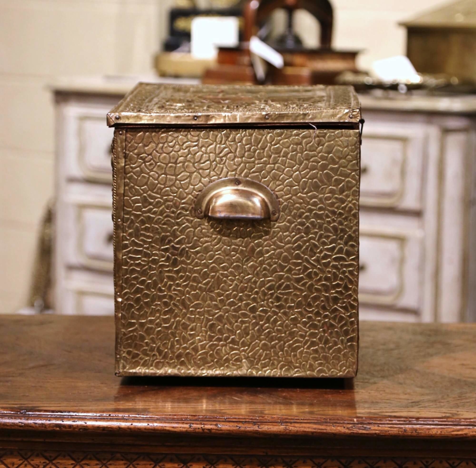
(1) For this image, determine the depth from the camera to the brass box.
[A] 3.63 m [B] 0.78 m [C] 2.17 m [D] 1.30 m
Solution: D
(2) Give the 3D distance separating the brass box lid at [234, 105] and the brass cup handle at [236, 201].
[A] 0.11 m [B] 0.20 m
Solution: A
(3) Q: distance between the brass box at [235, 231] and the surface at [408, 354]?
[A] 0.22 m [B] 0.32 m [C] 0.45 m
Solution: B
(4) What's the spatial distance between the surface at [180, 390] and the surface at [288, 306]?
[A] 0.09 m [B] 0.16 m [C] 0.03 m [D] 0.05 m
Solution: B
